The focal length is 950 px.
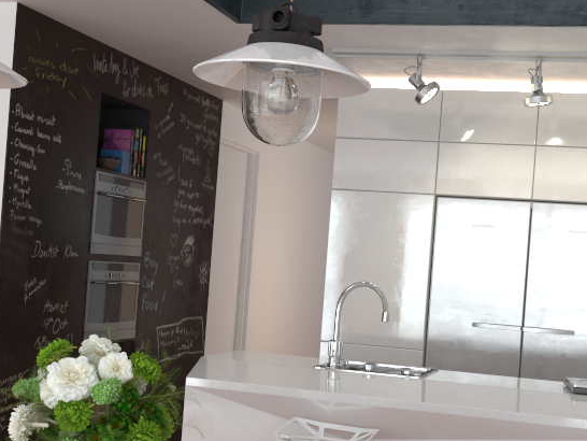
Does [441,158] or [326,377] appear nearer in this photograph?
[326,377]

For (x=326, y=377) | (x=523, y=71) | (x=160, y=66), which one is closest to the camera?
(x=326, y=377)

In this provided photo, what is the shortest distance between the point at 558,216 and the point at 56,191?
274 centimetres

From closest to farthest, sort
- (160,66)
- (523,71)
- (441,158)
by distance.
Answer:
(523,71) < (441,158) < (160,66)

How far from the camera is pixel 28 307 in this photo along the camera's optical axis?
492cm

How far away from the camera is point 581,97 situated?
5.31 metres

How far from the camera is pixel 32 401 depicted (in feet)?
6.72

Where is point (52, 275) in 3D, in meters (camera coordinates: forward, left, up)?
(5.11, 1.25, -0.29)

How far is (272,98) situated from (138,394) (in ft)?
2.25

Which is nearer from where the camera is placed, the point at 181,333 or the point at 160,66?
the point at 160,66

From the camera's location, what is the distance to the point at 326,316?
5.71 m

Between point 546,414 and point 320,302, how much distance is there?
6235 millimetres

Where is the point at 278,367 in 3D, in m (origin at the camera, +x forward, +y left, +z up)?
(4.22, 0.06, -0.65)

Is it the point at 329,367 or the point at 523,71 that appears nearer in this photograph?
the point at 329,367

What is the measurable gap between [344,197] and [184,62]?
125cm

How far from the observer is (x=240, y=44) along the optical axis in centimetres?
519

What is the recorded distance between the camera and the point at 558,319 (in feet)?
17.3

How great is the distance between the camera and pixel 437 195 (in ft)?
18.3

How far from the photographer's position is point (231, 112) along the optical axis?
724 centimetres

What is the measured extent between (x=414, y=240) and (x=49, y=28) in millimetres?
2285

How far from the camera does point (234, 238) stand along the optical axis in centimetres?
766

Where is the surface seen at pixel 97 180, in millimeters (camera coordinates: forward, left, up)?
(5462, 1089, 222)

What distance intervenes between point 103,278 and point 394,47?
212cm
